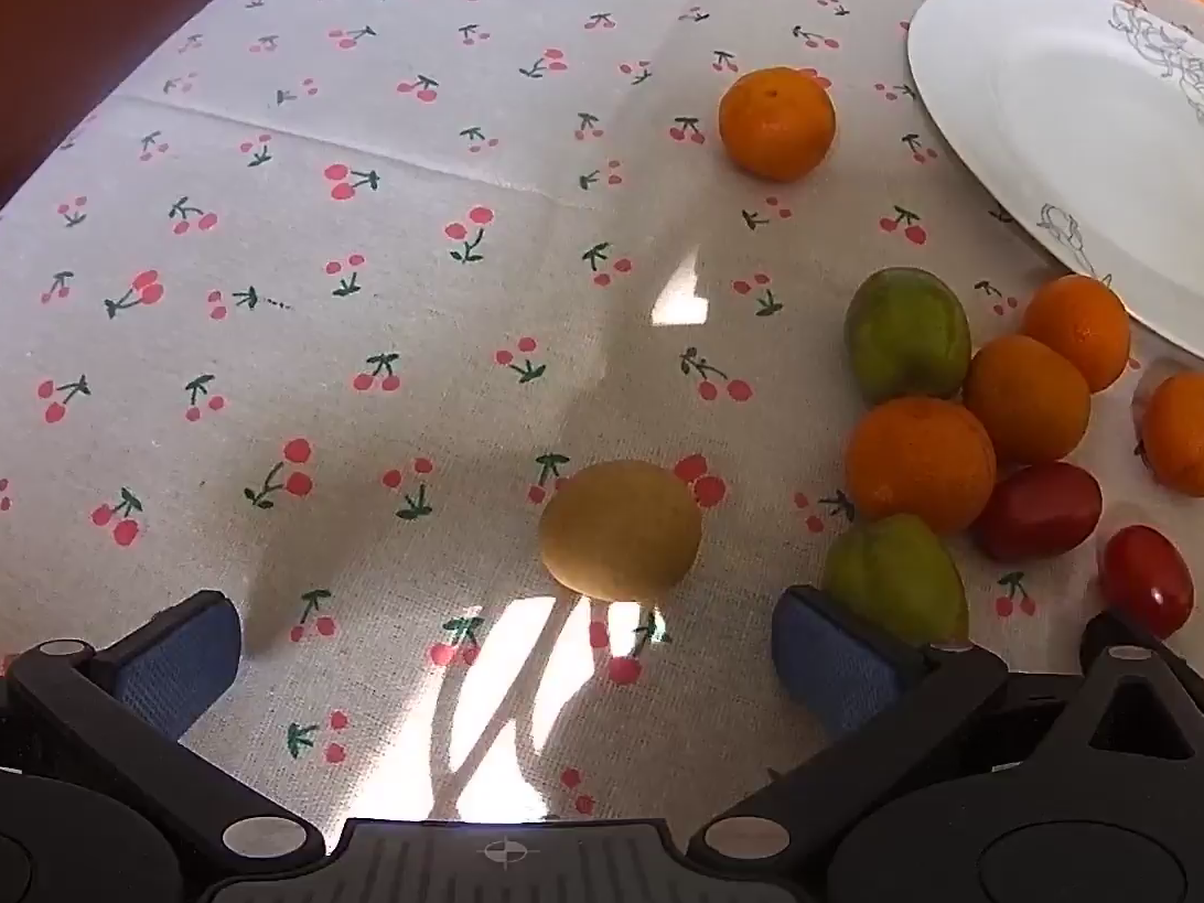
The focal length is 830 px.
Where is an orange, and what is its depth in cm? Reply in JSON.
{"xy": [921, 454], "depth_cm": 14.5}
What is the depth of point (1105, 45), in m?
0.246
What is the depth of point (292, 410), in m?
0.186
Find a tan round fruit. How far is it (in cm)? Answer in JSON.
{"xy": [620, 534], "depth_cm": 14.5}
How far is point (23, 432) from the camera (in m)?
0.188
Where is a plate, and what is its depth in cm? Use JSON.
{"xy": [1141, 161], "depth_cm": 21.2}
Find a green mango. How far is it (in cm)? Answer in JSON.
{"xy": [890, 569], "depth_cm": 13.4}
